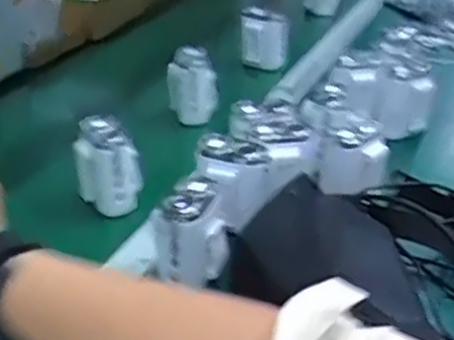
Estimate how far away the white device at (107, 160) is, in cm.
70.0
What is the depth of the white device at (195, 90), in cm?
89.2
